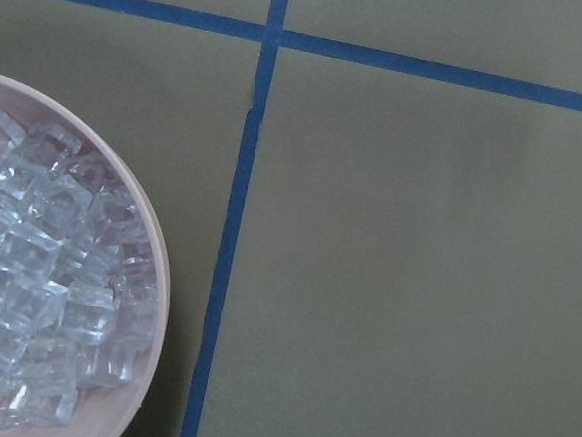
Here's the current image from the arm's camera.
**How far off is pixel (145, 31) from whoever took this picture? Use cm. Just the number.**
33.0

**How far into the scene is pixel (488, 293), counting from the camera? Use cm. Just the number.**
33.2

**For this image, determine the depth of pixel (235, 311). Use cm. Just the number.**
33.7

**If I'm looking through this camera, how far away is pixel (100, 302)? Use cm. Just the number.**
28.4

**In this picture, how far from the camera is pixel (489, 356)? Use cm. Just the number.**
33.4

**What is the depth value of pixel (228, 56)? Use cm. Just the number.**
32.9

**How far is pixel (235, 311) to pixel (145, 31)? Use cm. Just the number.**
17.7

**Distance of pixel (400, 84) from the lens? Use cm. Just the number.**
32.7

